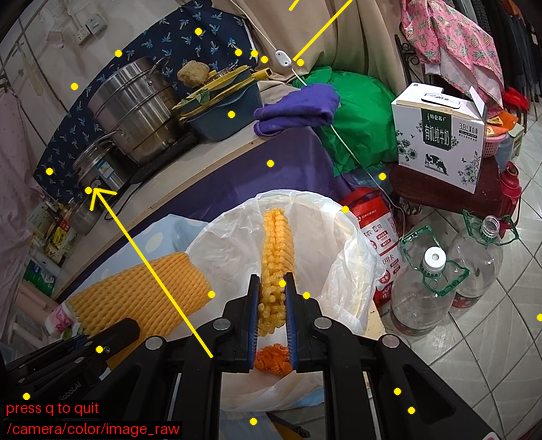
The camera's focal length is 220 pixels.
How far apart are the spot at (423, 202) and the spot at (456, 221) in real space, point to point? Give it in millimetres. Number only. 540
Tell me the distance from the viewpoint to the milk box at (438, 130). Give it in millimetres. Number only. 406
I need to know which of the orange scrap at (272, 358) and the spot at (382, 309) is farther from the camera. spot at (382, 309)
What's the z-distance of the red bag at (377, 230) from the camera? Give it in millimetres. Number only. 715
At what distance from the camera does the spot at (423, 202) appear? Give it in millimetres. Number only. 553
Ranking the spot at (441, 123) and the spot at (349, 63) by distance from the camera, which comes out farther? spot at (349, 63)
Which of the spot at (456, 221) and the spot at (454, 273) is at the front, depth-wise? spot at (454, 273)
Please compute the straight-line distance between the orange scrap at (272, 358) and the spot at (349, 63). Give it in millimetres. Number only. 1075
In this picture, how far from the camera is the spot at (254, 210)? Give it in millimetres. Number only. 295
